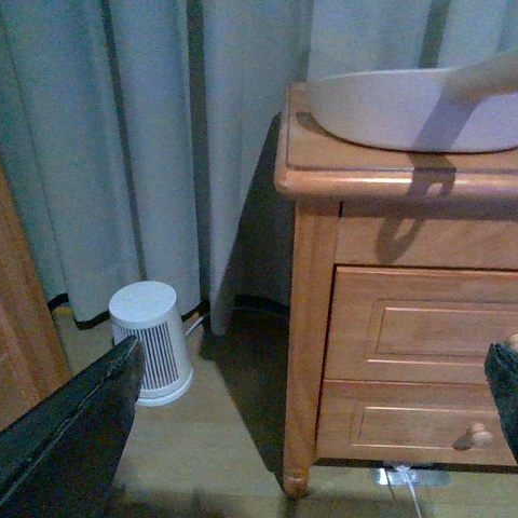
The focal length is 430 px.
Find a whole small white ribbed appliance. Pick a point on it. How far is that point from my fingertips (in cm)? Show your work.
Where the fingertips would meet: at (313, 356), depth ~ 10.2 cm
Whole small white ribbed appliance: at (152, 343), depth ~ 71.7 cm
Ahead = object depth - fingertip depth = 71.7 - 10.2 = 61.5 cm
Right of the fingertips ~ -21.4 cm
Down from the fingertips ~ 10.9 cm
Total distance = sqrt(ahead**2 + right**2 + down**2) = sqrt(61.5**2 + (-21.4)**2 + 10.9**2) = 66.0 cm
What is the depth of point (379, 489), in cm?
62.4
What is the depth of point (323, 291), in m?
0.396
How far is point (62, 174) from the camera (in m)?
0.714
